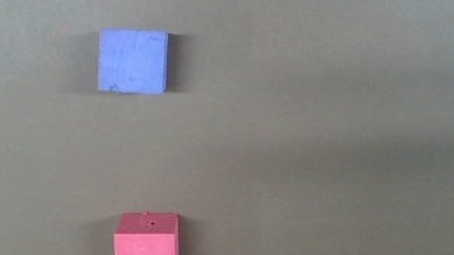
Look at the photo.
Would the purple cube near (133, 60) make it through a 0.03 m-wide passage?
no
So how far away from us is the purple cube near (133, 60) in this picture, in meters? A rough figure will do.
around 0.51 m
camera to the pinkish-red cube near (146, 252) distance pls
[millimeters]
around 528 mm
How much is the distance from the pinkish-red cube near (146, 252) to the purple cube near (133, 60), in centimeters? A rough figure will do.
around 19 cm
